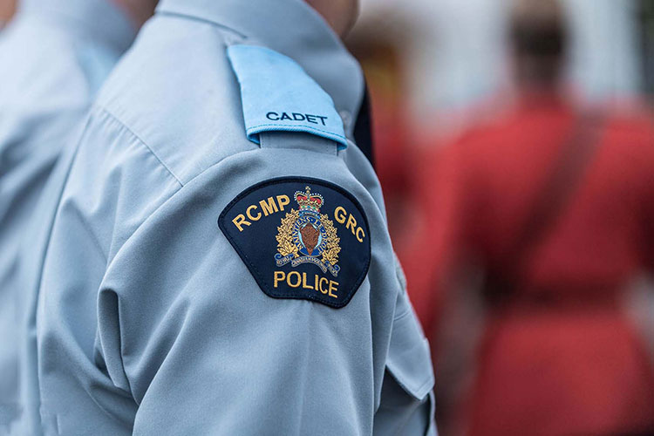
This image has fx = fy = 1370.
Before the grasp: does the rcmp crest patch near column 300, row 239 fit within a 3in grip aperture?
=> no
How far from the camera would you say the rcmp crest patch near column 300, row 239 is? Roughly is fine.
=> about 96cm
